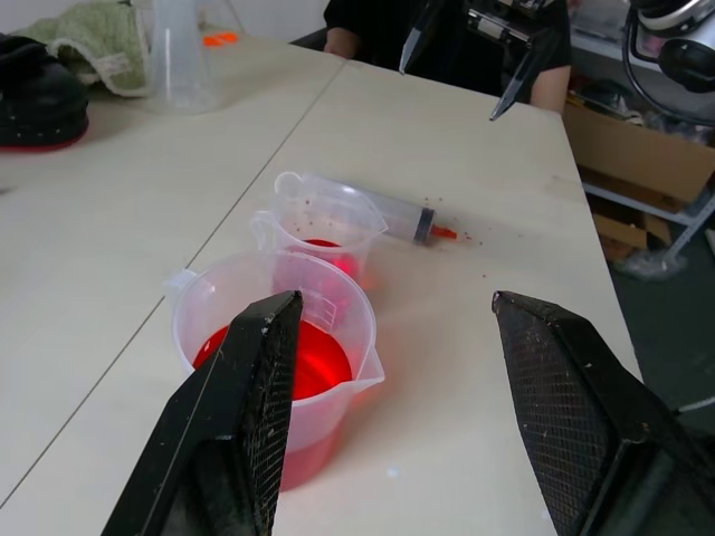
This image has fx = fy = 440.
Estimate depth: the spot at (456, 470). [centimetres] Reply in plain English. Maybe 27.4 cm.
How far is the spot at (439, 245) from me, looking through this camera in centimetres? Reply in plain English. It's roughly 43.6 cm from the lens.
How far is the spot at (369, 412) from where the picture was taken in centimetres? Reply in plain English. Maybe 29.4 cm.
What distance separates the spot at (342, 47) from the spot at (369, 412) in centimetres? Reply in plain English. About 101.2 cm, straight-line.
Can you estimate how far the spot at (592, 240) is from the spot at (683, 35) in centimetres? Reply in plain English. The distance is about 23.5 cm.
Is the separation between the spot at (683, 35) and the camera under 20 cm? Nope.
